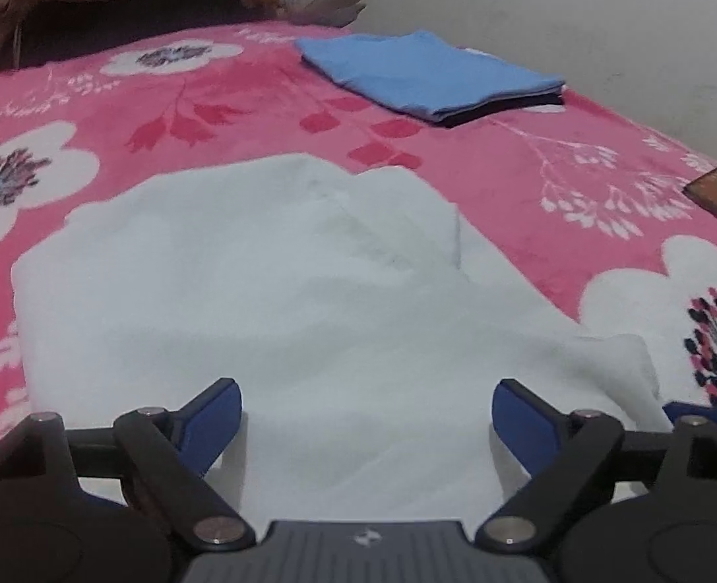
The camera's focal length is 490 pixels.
Judging from the image, how far is the spot at (309,487) from the spot at (239,141)? Give it in cm. Round it. Spell it out. Answer: Thirty-five centimetres.
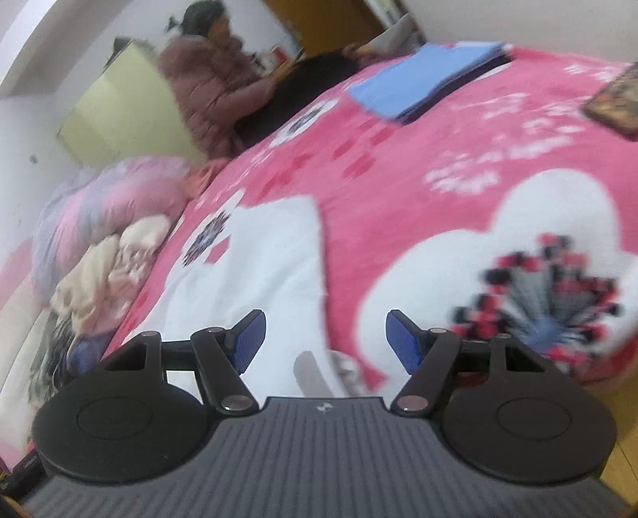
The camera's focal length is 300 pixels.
Judging from the image, how far is the spot at (112,338) from the spot at (422,161)? Give it in cm. Round it. Spell it out. Answer: Seventy-nine centimetres.
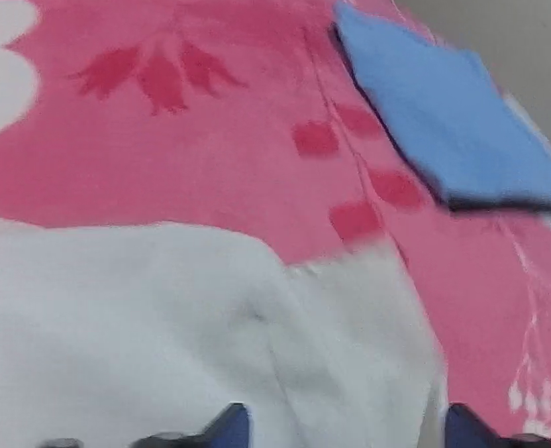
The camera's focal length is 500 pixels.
Judging from the image, how far is the spot at (474,307) from the spot at (514,359)? Give it in cm. Round it. Spell it out. Answer: Five centimetres.
